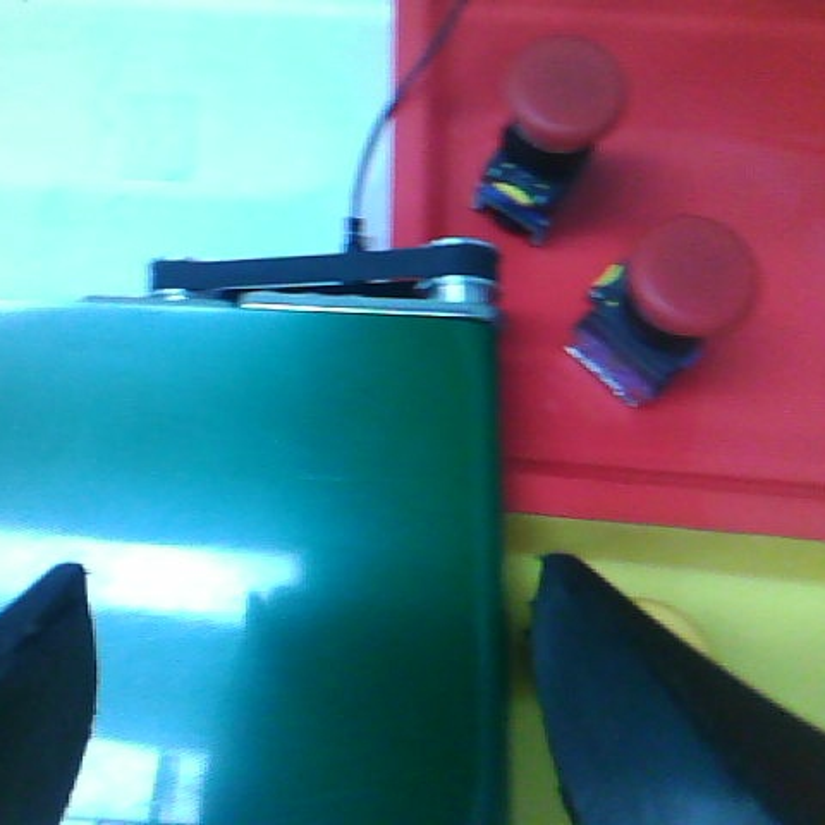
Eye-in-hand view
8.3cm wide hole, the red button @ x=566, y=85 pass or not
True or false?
True
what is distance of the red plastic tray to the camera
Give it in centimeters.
35.1cm
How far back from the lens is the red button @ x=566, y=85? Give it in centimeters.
27.3cm
